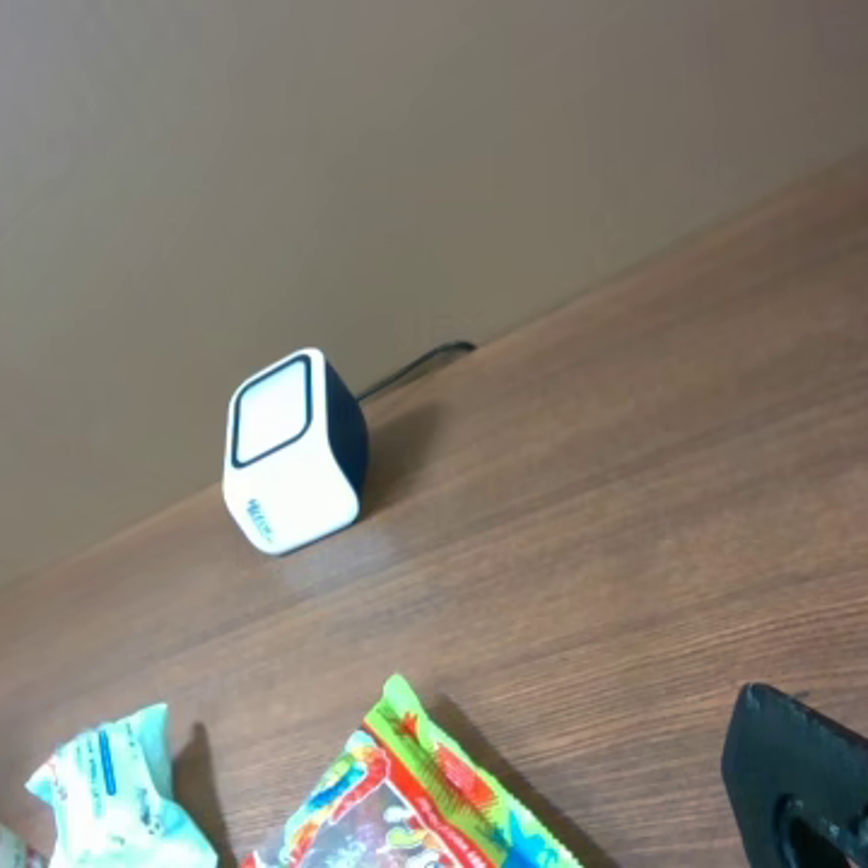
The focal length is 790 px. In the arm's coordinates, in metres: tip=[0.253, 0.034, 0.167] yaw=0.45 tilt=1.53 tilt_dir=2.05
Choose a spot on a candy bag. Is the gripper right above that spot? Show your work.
Candy bag: at (408, 808)
Spot straight below the gripper: below the image
Offset right in the image ≈ -0.079 m
Offset up in the image ≈ 0.116 m
Image right, in the arm's axes = (cos(yaw), sin(yaw)) = (cos(0.45), sin(0.45)) = (0.900, 0.435)
Image up, in the arm's axes = (-sin(yaw), cos(yaw)) = (-0.435, 0.900)
Move = offset right × image right + offset up × image up = -0.079 × (0.900, 0.435) + 0.116 × (-0.435, 0.900) = (-0.122, 0.070) m
Target = tip + move = (0.253, 0.034) + (-0.122, 0.070) = (0.131, 0.104) m
Distance to move = √((-0.122)² + 0.070²) = 0.141 m
Lined up (within 0.02 m)? 0.141 ≥ 0.02, so no
